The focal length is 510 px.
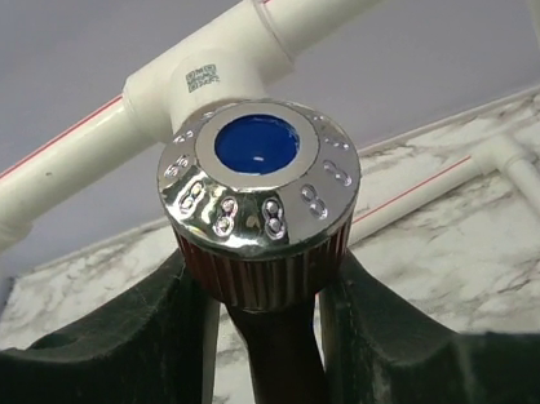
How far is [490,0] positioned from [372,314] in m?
0.527

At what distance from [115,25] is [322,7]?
1.426 ft

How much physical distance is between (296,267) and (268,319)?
0.82 inches

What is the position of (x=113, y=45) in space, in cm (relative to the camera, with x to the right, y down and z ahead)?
(-17.8, -17.8, 57.3)

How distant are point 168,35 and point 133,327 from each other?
0.527 metres

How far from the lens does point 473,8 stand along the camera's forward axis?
1.703 ft

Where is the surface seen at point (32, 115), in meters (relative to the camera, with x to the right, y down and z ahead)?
(-0.310, -0.113, 0.666)

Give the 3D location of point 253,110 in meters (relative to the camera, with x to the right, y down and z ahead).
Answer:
(-0.003, -0.019, 0.105)

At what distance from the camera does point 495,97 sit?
1.976ft

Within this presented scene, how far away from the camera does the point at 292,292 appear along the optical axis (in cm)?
10.2

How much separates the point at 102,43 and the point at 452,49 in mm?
397

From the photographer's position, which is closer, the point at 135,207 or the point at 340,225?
the point at 340,225

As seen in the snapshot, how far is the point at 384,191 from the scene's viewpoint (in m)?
0.615

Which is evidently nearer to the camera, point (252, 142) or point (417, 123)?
point (252, 142)

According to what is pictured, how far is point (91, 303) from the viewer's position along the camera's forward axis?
2.626ft

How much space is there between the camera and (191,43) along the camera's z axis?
18.9cm

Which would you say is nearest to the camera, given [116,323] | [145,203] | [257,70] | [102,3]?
[116,323]

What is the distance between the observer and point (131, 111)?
196mm

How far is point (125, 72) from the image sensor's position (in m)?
0.603

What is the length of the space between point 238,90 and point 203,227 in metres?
0.085

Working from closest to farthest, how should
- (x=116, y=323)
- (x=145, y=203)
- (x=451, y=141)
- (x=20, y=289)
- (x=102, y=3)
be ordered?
(x=116, y=323)
(x=102, y=3)
(x=451, y=141)
(x=145, y=203)
(x=20, y=289)

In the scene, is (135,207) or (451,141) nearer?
(451,141)

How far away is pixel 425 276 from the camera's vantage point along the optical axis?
523 mm
